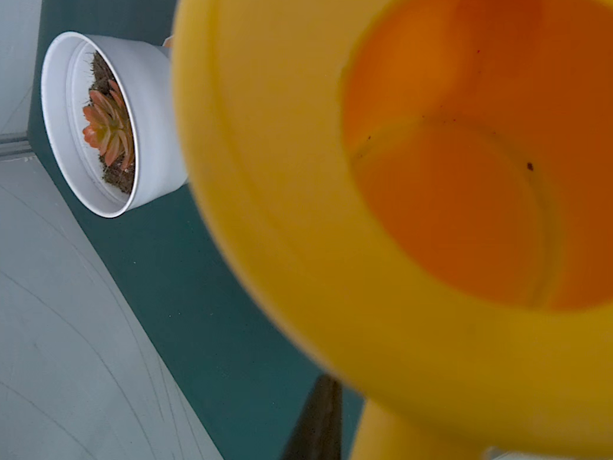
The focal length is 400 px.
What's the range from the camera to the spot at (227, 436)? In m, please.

Looks like 0.575 m.

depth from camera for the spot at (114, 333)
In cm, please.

Depth: 67.6 cm.

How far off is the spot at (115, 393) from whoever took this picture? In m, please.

Depth: 0.632 m.

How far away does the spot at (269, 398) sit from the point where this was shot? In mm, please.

I'd say 486 mm.

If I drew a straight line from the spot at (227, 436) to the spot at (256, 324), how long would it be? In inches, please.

It comes to 7.7 in.

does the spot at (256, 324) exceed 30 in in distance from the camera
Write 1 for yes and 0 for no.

0

